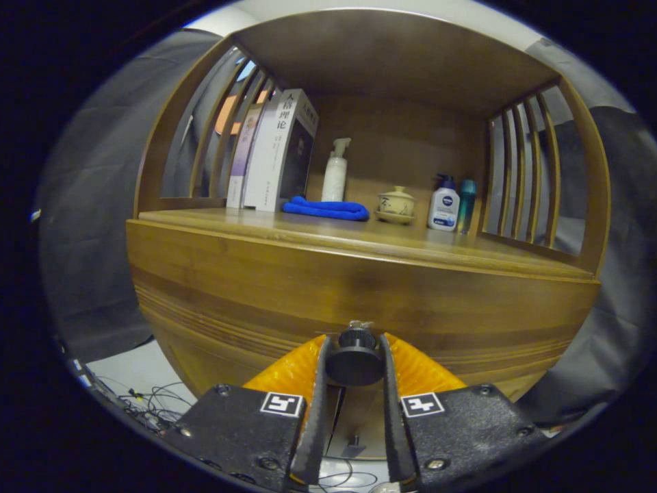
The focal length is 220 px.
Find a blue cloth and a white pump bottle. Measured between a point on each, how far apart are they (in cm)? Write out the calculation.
Blue cloth: at (349, 211), depth ~ 35.0 cm
White pump bottle: at (337, 165), depth ~ 42.3 cm
Offset across the image ~ 13.3 cm
Depth offset = 42.3 - 35.0 = 7.3 cm
Total distance = sqrt(offset across the image**2 + depth offset**2) = sqrt(13.3**2 + 7.3**2) = 15.2 cm
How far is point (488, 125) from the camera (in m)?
0.40
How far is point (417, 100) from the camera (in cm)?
41.1
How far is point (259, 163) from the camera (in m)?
0.32
